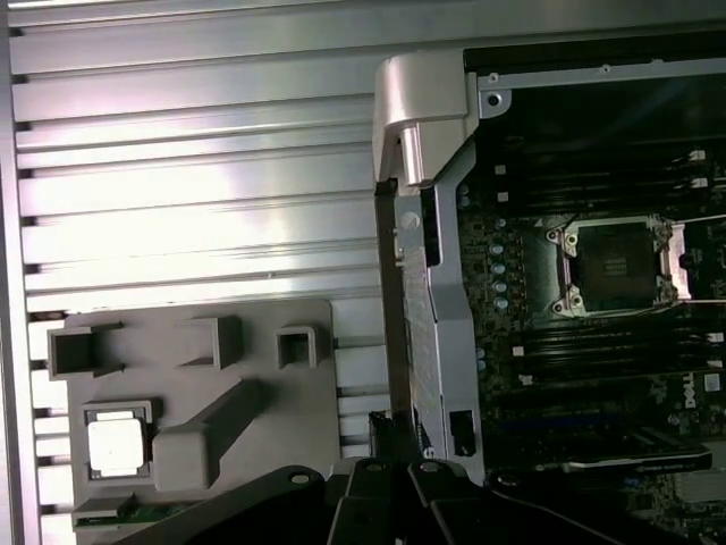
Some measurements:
Question: which is deeper the surface at [455, 285] or the surface at [494, 387]
A: the surface at [455, 285]
B: the surface at [494, 387]
Answer: B: the surface at [494, 387]

Question: Estimate depth: the grey fixture seen at [307, 409].
A: 14.2 inches
B: 4.3 inches
C: 7.8 inches
D: 25.8 inches
Answer: A: 14.2 inches

Question: Can you tell me which is farther away, the surface at [486, 58] or the surface at [179, 284]?
A: the surface at [179, 284]
B: the surface at [486, 58]
Answer: A: the surface at [179, 284]

